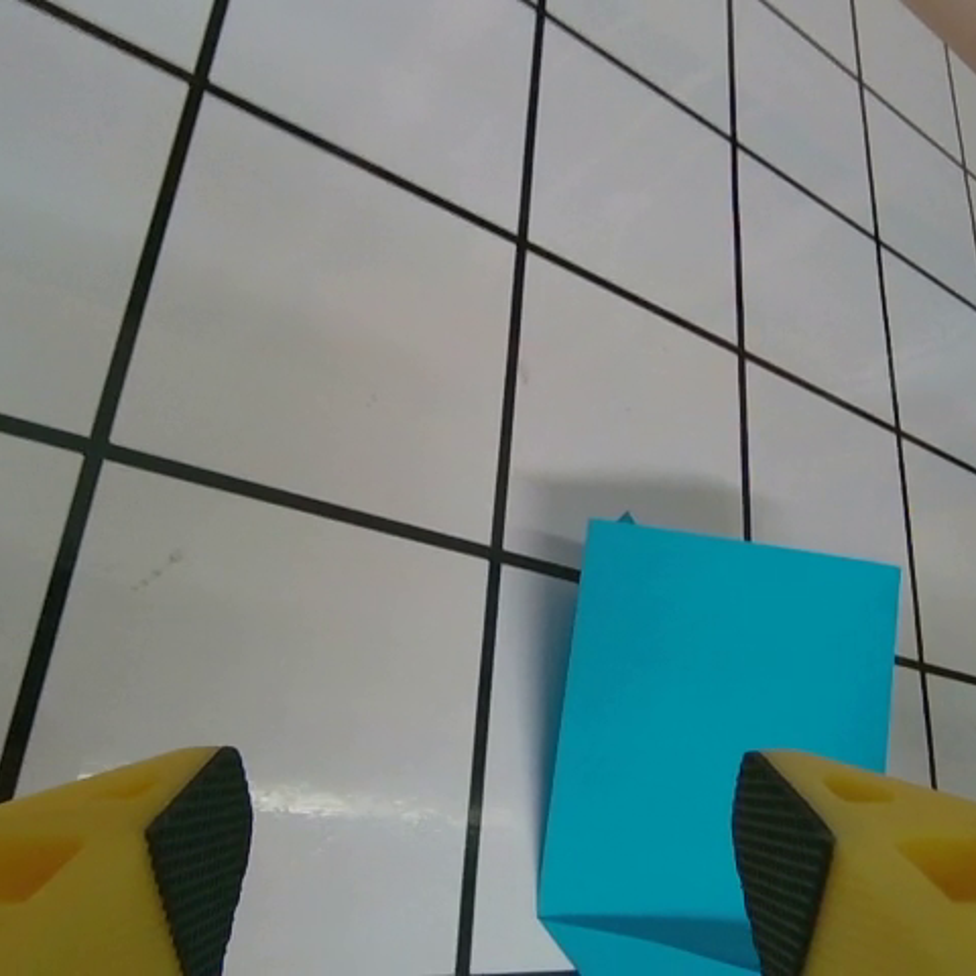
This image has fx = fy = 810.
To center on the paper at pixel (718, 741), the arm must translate right.
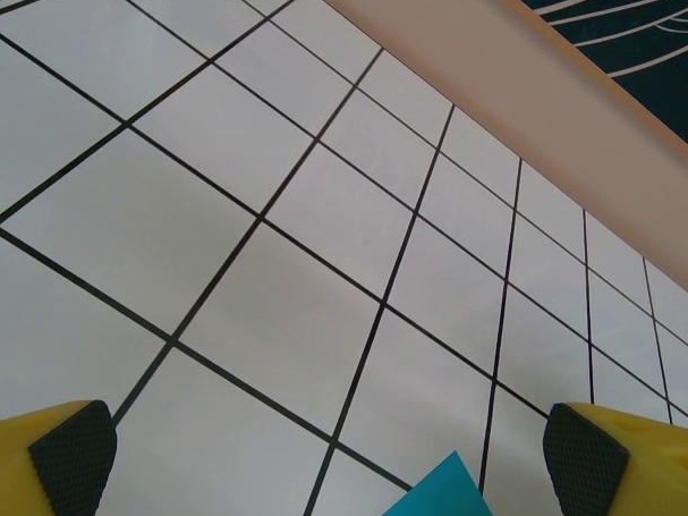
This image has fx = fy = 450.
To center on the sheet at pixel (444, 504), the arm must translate right.
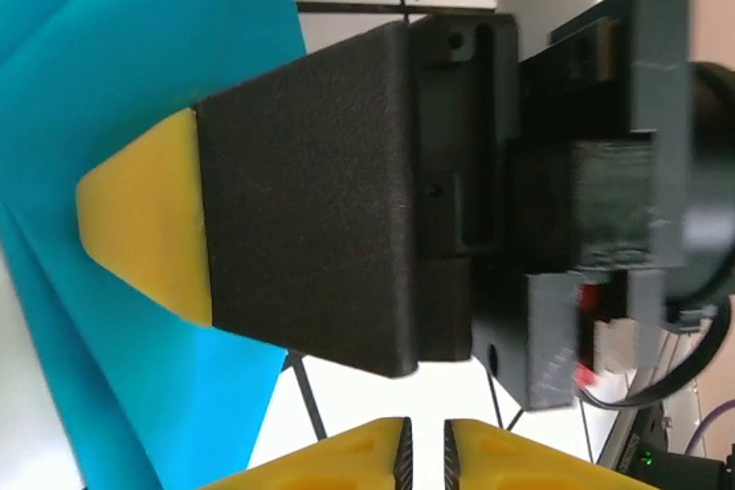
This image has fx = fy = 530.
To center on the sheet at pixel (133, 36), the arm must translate left.
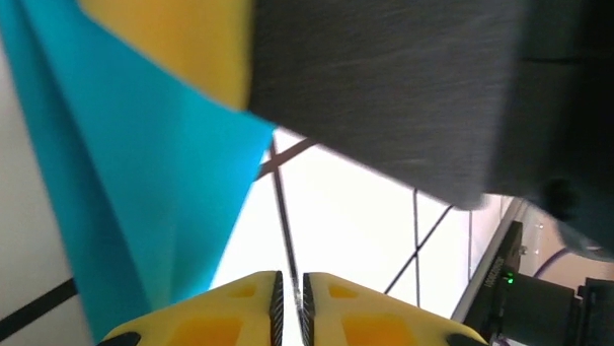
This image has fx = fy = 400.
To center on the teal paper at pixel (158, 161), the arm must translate left.
